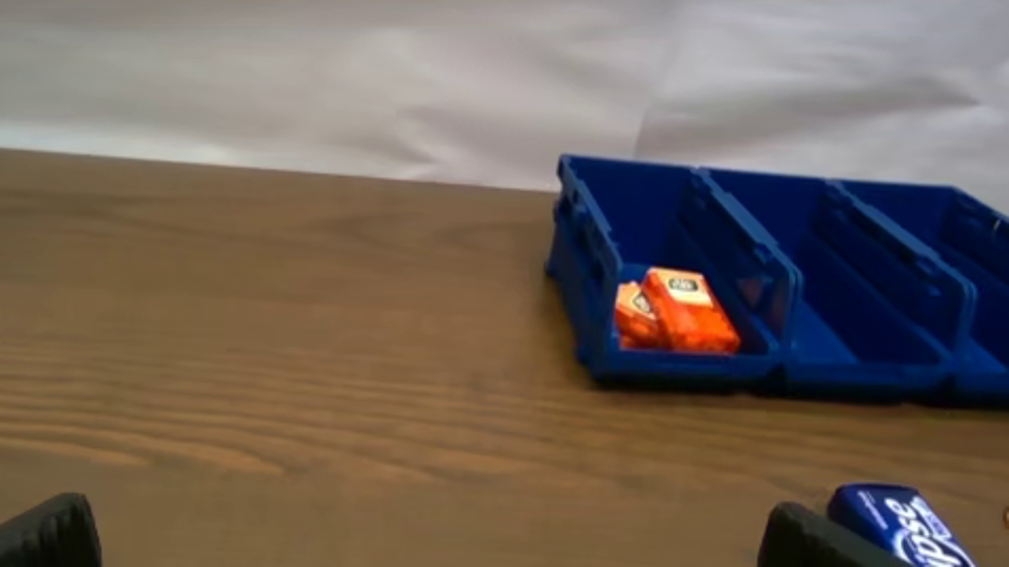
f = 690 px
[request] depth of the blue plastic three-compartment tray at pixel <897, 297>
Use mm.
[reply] About 407 mm.
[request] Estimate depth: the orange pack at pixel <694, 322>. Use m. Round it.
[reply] I'd estimate 0.38 m.
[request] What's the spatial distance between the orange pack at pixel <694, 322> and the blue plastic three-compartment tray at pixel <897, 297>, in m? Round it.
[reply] It's about 0.14 m.
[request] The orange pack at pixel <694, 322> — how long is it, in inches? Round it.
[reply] I make the orange pack at pixel <694, 322> about 2 in.
